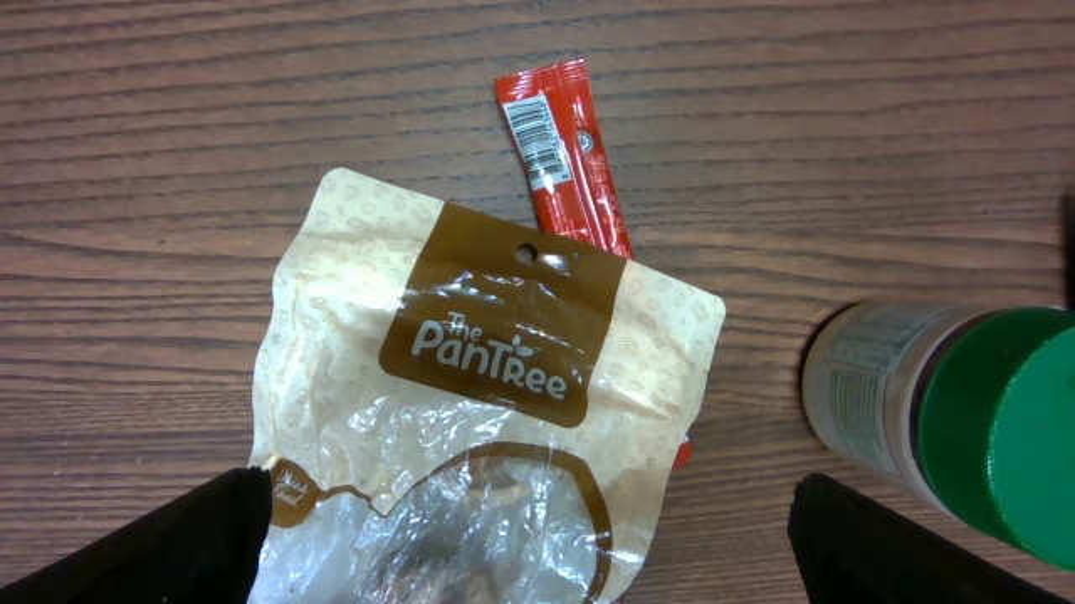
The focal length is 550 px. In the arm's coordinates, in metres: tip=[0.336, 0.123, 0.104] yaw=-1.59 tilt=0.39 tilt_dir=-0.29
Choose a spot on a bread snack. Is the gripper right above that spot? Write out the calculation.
Bread snack: pixel (487, 354)
Going straight down, the gripper lands at: (506, 395)
Gap right in the picture ≈ -0.006 m
Gap up in the picture ≈ 0.013 m
Picture right, in the arm's axes = (cos(yaw), sin(yaw)) = (cos(-1.59), sin(-1.59)) = (-0.019, -1.000)
Picture up, in the arm's axes = (-sin(yaw), cos(yaw)) = (1.000, -0.019)
Move = gap right * picture right + gap up * picture up = -0.006 * (-0.019, -1.000) + 0.013 * (1.000, -0.019) = (0.013, 0.006) m
Target = tip + move = (0.336, 0.123) + (0.013, 0.006) = (0.349, 0.129) m
Length of the move = sqrt(0.013^2 + 0.006^2) = 0.014 m
Lined up (within 0.02 m)? 0.014 < 0.02, so yes
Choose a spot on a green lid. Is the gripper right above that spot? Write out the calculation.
Green lid: pixel (998, 396)
Going straight down, the gripper lands at: (506, 395)
Gap right in the picture ≈ 0.118 m
Gap up in the picture ≈ 0.010 m
Picture right, in the arm's axes = (cos(yaw), sin(yaw)) = (cos(-1.59), sin(-1.59)) = (-0.019, -1.000)
Picture up, in the arm's axes = (-sin(yaw), cos(yaw)) = (1.000, -0.019)
Move = gap right * picture right + gap up * picture up = 0.118 * (-0.019, -1.000) + 0.010 * (1.000, -0.019) = (0.008, -0.118) m
Target = tip + move = (0.336, 0.123) + (0.008, -0.118) = (0.344, 0.005) m
Length of the move = sqrt(0.008^2 + (-0.118)^2) = 0.118 m
Lined up (within 0.02 m)? 0.118 >= 0.02, so no
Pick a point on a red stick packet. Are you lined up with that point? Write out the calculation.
Red stick packet: pixel (543, 94)
Going straight down, the gripper lands at: (506, 395)
Gap right in the picture ≈ 0.014 m
Gap up in the picture ≈ 0.103 m
Picture right, in the arm's axes = (cos(yaw), sin(yaw)) = (cos(-1.59), sin(-1.59)) = (-0.019, -1.000)
Picture up, in the arm's axes = (-sin(yaw), cos(yaw)) = (1.000, -0.019)
Move = gap right * picture right + gap up * picture up = 0.014 * (-0.019, -1.000) + 0.103 * (1.000, -0.019) = (0.103, -0.016) m
Target = tip + move = (0.336, 0.123) + (0.103, -0.016) = (0.439, 0.107) m
Length of the move = sqrt(0.103^2 + (-0.016)^2) = 0.104 m
Lined up (within 0.02 m)? 0.104 >= 0.02, so no
